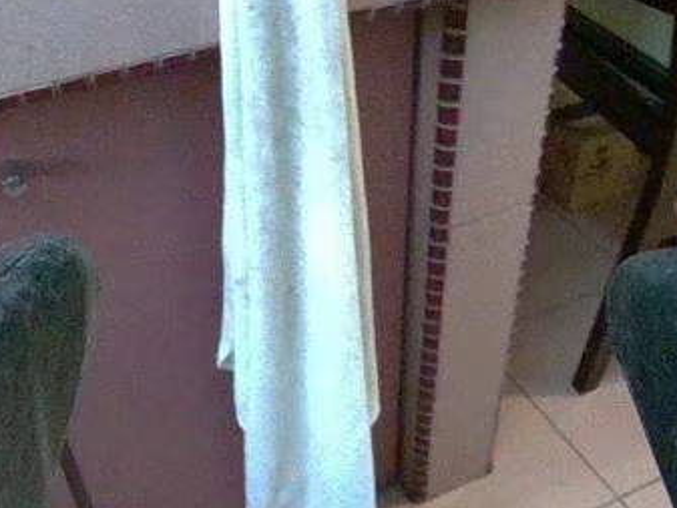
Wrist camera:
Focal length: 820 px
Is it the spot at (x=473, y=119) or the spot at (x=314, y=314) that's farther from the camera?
spot at (x=473, y=119)
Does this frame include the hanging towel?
yes
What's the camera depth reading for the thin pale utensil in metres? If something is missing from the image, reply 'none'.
none
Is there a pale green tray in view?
no
